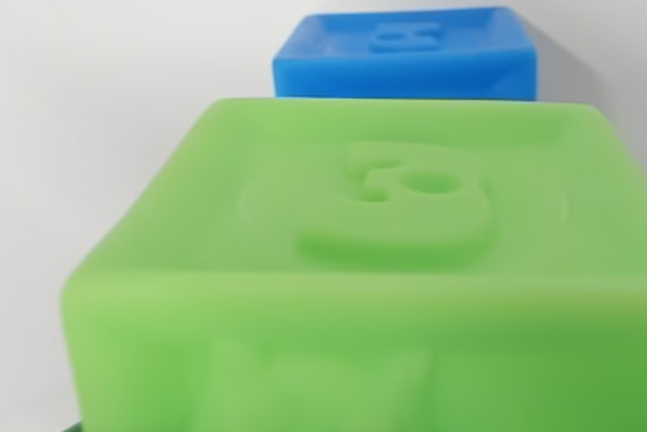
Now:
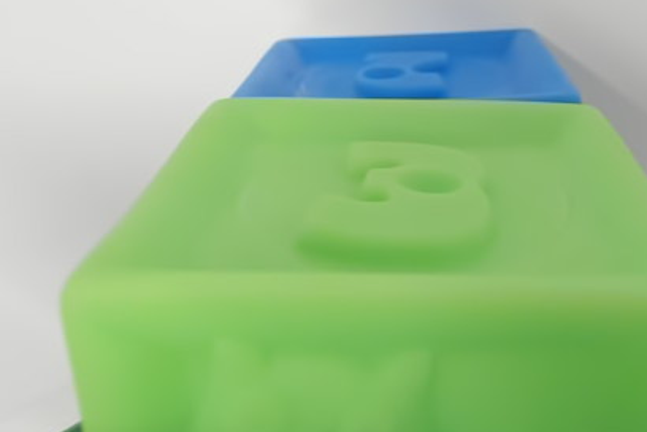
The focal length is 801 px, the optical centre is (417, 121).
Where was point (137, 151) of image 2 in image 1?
[192, 105]
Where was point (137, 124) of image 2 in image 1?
[193, 83]
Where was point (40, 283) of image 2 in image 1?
[112, 213]
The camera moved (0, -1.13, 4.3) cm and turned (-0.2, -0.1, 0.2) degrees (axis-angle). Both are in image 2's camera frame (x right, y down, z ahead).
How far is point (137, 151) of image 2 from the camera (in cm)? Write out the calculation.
Same point in image 1: (192, 105)
Lens distortion: small
Without the rotation = (192, 105) rotated by (0.2, 0.1, -0.2) degrees = (193, 103)
Disparity in x = 193 - 137 = 56 px
Pixels from centre = 193 - 417 = -224 px
Depth = (focal length * move right - pixels from centre * move ahead) / disparity = (801 * 0 - (-224) * 4.3) / 56 = (0 - (-963.2)) / 56 = 963.2 / 56 = 17.2 cm
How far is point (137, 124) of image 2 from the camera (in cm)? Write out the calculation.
Same point in image 1: (193, 83)
Lens distortion: small
Without the rotation = (193, 83) rotated by (0.2, 0.1, -0.2) degrees = (194, 81)
Disparity in x = 194 - 137 = 57 px
Pixels from centre = 194 - 417 = -223 px
Depth = (focal length * move right - pixels from centre * move ahead) / disparity = (801 * 0 - (-223) * 4.3) / 57 = (0 - (-958.9)) / 57 = 958.9 / 57 = 16.8 cm
